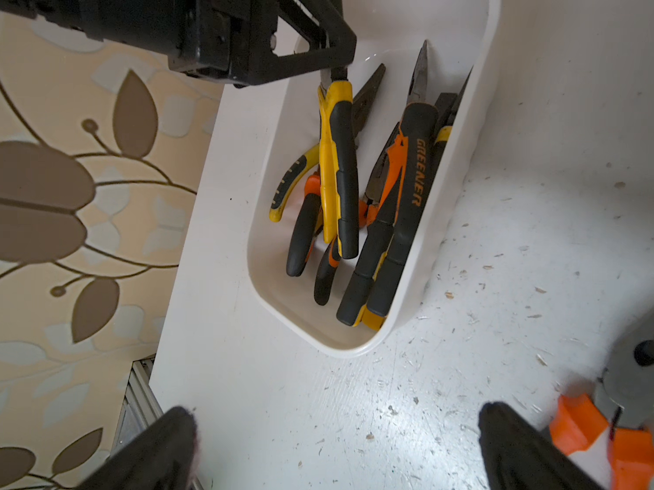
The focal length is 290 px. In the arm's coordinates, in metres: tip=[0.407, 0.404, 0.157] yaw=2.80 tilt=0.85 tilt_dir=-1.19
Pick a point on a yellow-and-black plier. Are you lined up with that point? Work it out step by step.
Yellow-and-black plier: at (337, 159)
Where the gripper would land if lowered vertically: (456, 359)
Error right in the image ≈ -0.048 m
Error up in the image ≈ 0.123 m
Image right, in the arm's axes = (cos(yaw), sin(yaw)) = (cos(2.80), sin(2.80)) = (-0.942, 0.335)
Image up, in the arm's axes = (-sin(yaw), cos(yaw)) = (-0.335, -0.942)
Move = error right × image right + error up × image up = -0.048 × (-0.942, 0.335) + 0.123 × (-0.335, -0.942) = (0.004, -0.132) m
New position = tip + move = (0.407, 0.404) + (0.004, -0.132) = (0.411, 0.272) m
Distance to move = √(0.004² + (-0.132)²) = 0.132 m
Lined up (within 0.02 m)? 0.132 ≥ 0.02, so no
